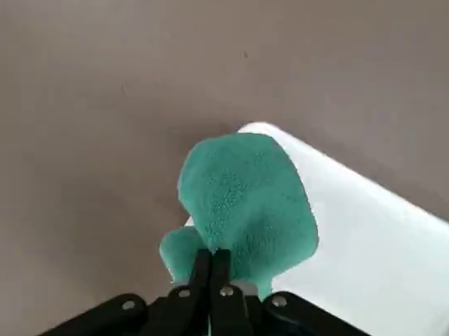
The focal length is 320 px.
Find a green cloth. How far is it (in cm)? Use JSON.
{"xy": [240, 189], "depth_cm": 16.5}
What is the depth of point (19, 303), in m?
0.445
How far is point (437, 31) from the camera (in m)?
0.325
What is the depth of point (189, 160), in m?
0.177
